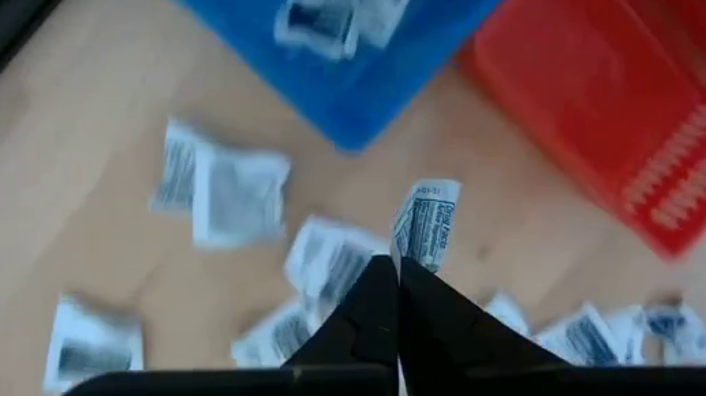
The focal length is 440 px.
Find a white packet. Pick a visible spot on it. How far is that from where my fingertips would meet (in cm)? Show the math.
Where the fingertips would meet: at (390, 271), depth ≈ 11.0 cm
White packet: at (94, 347), depth ≈ 23.3 cm
Ahead = object depth - fingertip depth = 23.3 - 11.0 = 12.3 cm
Right of the fingertips ≈ -14.5 cm
Down from the fingertips ≈ 6.2 cm
Distance = √(ahead² + right² + down²) = √(12.3² + (-14.5)² + 6.2²) = 20.0 cm
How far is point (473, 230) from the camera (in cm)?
25.4
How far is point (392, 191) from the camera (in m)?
0.243
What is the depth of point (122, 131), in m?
0.216
